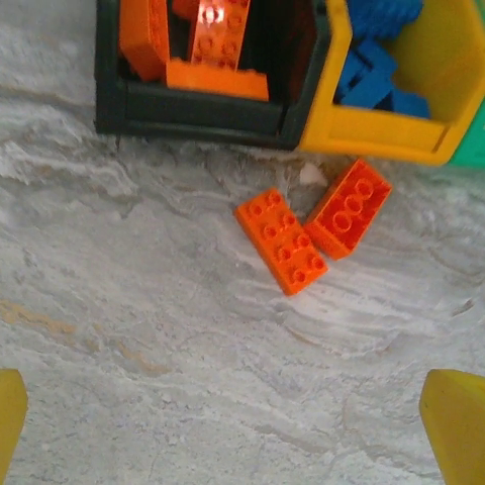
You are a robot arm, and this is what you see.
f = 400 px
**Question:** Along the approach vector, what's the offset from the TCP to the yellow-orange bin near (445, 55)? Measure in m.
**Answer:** about 0.236 m

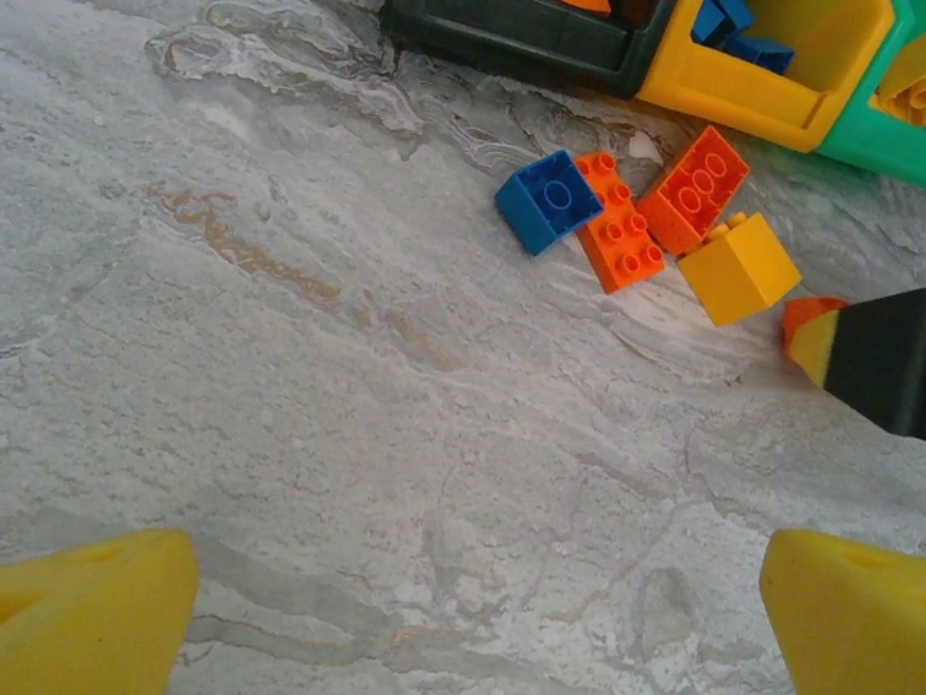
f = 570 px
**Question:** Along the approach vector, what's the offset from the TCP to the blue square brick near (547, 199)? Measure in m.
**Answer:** about 0.165 m

